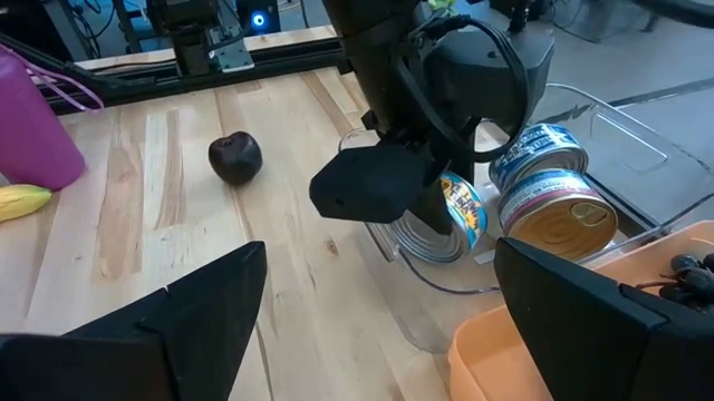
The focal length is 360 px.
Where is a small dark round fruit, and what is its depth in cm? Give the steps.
Pixel: (234, 150)
Edge pixels: (213, 170), (259, 147)
Span in pixels = √((259 − 213)² + (170 − 147)²) = 51 px
Actual span ≈ 5.4 cm
Distance from the camera = focal length × actual span ÷ span in pixels = 360 × 5.4 ÷ 51 = 38.1 cm
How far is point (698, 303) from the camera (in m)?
0.252
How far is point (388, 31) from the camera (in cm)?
19.9
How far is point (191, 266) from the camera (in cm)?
33.4
